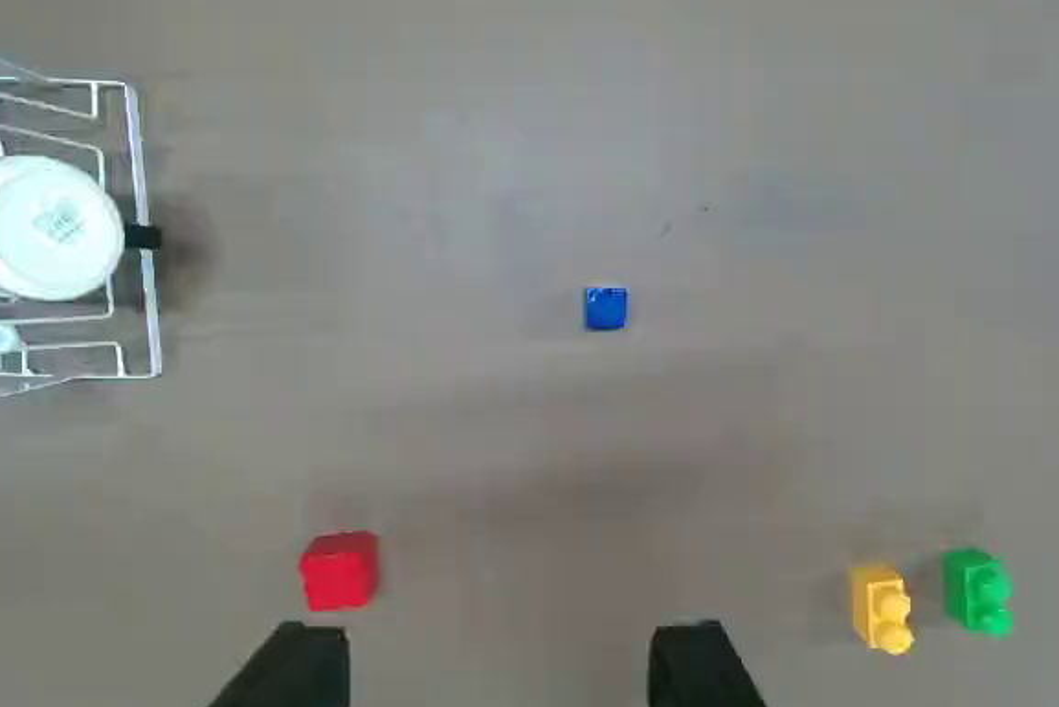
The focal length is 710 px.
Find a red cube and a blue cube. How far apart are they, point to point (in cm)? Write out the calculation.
Red cube: pixel (342, 562), depth ~ 56.4 cm
Blue cube: pixel (606, 303), depth ~ 56.5 cm
Gap across the image ~ 29.4 cm
Depth gap = 56.5 - 56.4 = 0.1 cm
Straight-line distance = sqrt(gap across the image**2 + depth gap**2) = sqrt(29.4**2 + 0.1**2) = 29.4 cm
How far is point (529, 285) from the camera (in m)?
0.579
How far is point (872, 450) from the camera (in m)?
0.613
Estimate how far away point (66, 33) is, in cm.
53.5
